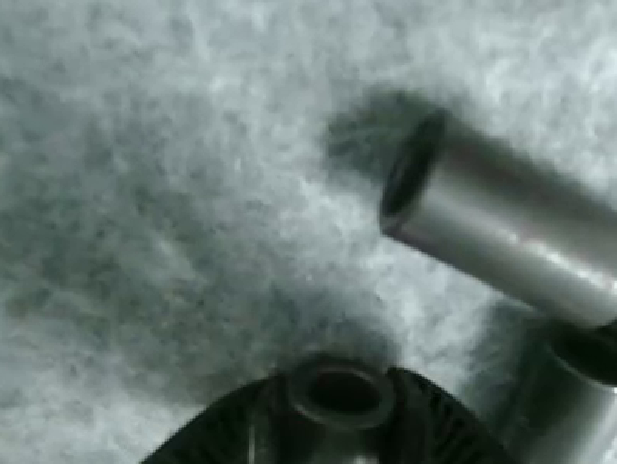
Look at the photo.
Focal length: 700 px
the point at <399, 206> z distance from camera: 9.2 centimeters
the point at <486, 368> z distance from camera: 11.8 centimeters
the point at <367, 297> z distance from camera: 11.2 centimeters
the point at <540, 294> z distance from camera: 9.3 centimeters
the point at <163, 136> z distance from camera: 10.0 centimeters
the point at <85, 56> z distance from camera: 9.6 centimeters
distance between the point at <486, 368> and the point at <163, 136>: 6.5 centimeters
